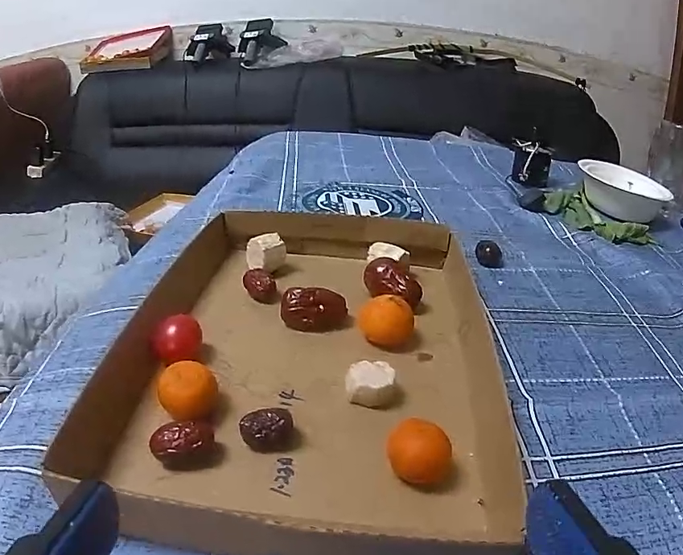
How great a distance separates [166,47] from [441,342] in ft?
5.394

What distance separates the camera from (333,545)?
0.533 ft

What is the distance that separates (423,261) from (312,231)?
0.099 meters

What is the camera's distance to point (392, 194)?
23.57 inches

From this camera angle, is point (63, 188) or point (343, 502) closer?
point (343, 502)

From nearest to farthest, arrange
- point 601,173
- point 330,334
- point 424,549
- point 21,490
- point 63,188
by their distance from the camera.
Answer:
point 424,549 < point 21,490 < point 330,334 < point 601,173 < point 63,188

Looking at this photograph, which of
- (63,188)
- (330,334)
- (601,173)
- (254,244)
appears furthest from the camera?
(63,188)

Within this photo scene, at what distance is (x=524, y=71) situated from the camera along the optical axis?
4.977 feet

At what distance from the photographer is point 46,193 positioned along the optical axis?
51.38 inches

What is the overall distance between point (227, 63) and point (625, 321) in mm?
1449

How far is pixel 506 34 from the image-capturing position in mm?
1516

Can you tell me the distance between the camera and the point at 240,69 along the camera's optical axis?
1445 millimetres

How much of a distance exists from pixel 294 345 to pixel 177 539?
0.156m

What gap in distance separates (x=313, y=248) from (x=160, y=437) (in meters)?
0.249

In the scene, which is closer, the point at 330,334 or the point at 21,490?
the point at 21,490

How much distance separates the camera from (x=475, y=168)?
733mm

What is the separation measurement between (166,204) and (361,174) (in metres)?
0.887

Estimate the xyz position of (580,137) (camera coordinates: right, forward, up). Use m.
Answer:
(0.767, 1.425, 0.471)

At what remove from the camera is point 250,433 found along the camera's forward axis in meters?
0.227

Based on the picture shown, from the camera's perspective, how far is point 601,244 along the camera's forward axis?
0.498 m

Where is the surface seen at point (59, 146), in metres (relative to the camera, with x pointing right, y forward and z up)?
(-0.975, 1.501, 0.489)

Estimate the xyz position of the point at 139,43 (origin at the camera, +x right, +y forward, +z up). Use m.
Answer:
(-0.680, 1.482, 0.832)
